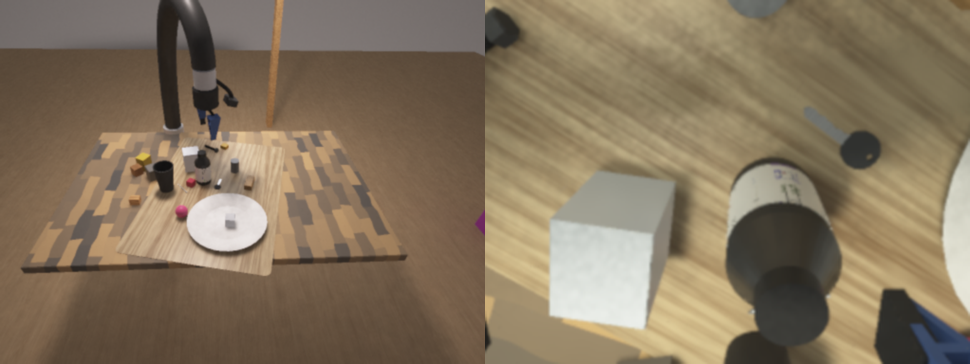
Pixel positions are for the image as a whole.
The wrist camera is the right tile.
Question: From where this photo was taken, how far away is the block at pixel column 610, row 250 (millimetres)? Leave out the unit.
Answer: 220

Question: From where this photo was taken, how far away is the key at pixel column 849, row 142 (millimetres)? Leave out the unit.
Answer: 271

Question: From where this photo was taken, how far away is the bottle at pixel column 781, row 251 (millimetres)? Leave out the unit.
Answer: 187

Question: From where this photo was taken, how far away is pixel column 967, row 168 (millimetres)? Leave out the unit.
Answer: 263

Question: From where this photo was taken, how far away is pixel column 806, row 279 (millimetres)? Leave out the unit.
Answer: 172

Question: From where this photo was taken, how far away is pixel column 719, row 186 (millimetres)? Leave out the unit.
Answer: 288

